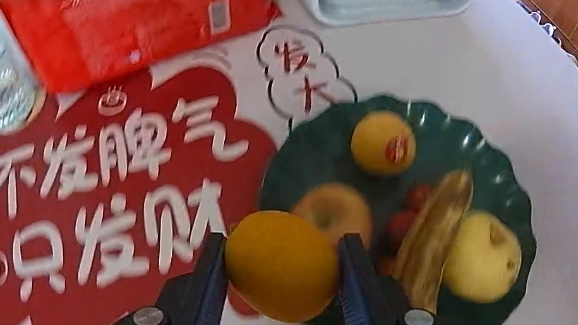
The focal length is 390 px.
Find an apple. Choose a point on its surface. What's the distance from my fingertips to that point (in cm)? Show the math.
Where the fingertips would meet: pixel (276, 248), depth ≈ 13.1 cm
Apple: pixel (333, 212), depth ≈ 25.7 cm
Forward = object depth - fingertip depth = 25.7 - 13.1 = 12.6 cm
Right of the fingertips ≈ 3.8 cm
Down from the fingertips ≈ 0.9 cm
Total distance = sqrt(forward^2 + right^2 + down^2) = sqrt(12.6^2 + 3.8^2 + 0.9^2) = 13.2 cm
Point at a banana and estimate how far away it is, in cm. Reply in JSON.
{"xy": [438, 231], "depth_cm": 23.5}
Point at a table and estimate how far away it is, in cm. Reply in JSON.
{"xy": [520, 48], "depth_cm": 45.0}
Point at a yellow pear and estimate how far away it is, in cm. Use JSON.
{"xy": [482, 257], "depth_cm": 23.7}
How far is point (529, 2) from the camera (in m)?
1.626
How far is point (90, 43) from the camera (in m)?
0.348
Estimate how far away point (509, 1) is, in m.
0.514
